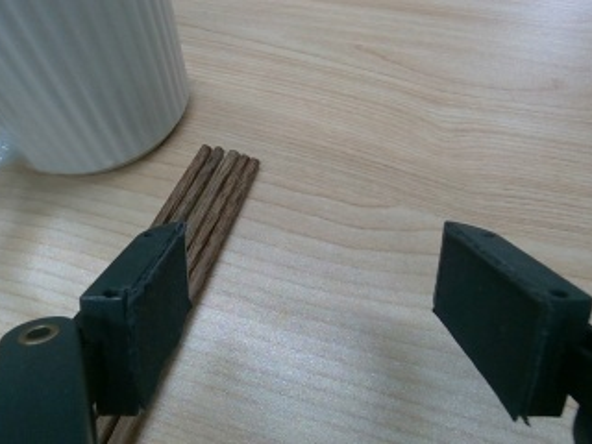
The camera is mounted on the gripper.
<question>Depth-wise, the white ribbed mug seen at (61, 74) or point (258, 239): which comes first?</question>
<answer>The white ribbed mug seen at (61, 74).</answer>
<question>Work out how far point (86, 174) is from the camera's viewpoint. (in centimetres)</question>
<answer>16.1 cm.</answer>
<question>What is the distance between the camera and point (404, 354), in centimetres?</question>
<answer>12.6 cm.</answer>
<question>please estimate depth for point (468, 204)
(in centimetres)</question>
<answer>15.7 cm.</answer>
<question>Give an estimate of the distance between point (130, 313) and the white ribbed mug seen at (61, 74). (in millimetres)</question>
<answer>93 mm.</answer>
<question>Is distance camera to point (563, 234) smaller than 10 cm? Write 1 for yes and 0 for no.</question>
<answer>0</answer>
